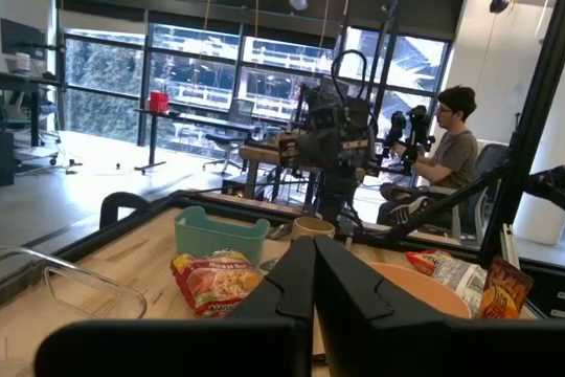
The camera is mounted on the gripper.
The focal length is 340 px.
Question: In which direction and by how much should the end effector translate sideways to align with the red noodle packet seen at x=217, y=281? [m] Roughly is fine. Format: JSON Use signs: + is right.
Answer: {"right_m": -0.10}

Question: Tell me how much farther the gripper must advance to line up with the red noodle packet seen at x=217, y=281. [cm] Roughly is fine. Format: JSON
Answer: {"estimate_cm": 26}

